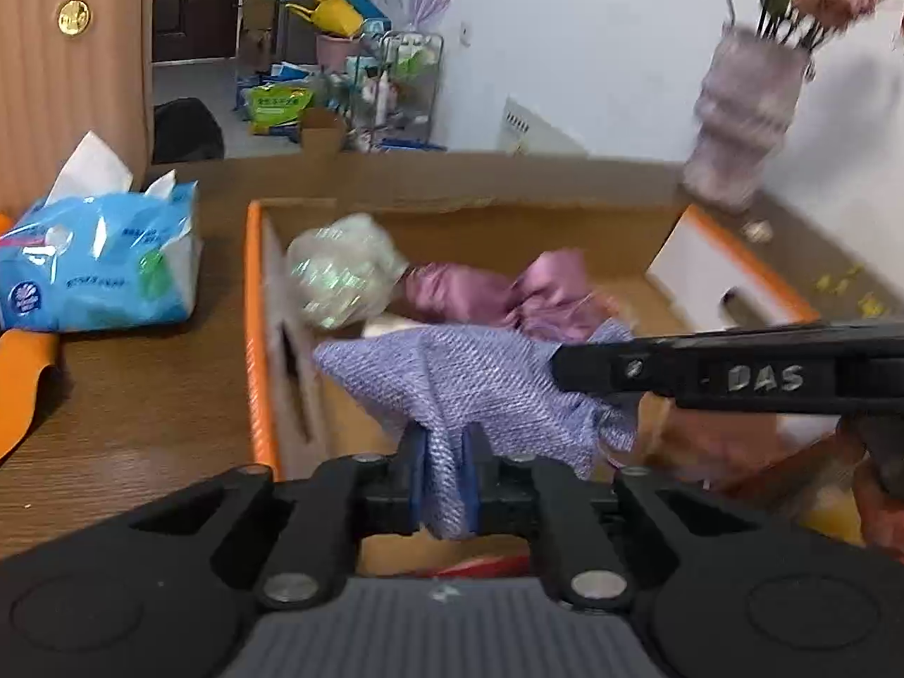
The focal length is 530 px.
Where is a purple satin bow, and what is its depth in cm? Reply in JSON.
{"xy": [553, 302], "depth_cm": 30.8}
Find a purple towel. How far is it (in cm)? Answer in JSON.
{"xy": [451, 376], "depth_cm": 18.0}
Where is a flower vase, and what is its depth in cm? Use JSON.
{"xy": [752, 83], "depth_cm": 52.6}
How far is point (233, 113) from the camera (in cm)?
279.7
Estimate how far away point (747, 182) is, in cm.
60.9
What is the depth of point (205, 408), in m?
0.252
